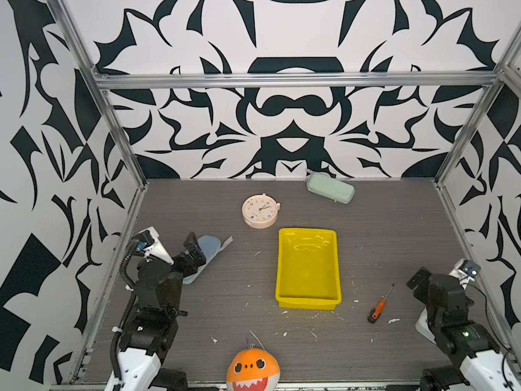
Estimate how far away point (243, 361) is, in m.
0.739
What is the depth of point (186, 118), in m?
1.075
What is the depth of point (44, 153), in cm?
77.0
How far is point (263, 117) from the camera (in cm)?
107.4
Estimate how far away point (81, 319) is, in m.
0.914
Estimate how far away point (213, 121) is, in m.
1.087
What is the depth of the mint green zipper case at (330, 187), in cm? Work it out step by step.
True span ≈ 19.3 cm
Edge pixels: (306, 177), (353, 197)
Span in the image = √((353 - 306)² + (197 - 177)²) = 51 px
Focal length ≈ 320 px
Depth = focal length × true span / span in the image = 320 × 19.3 / 51 = 121.1 cm
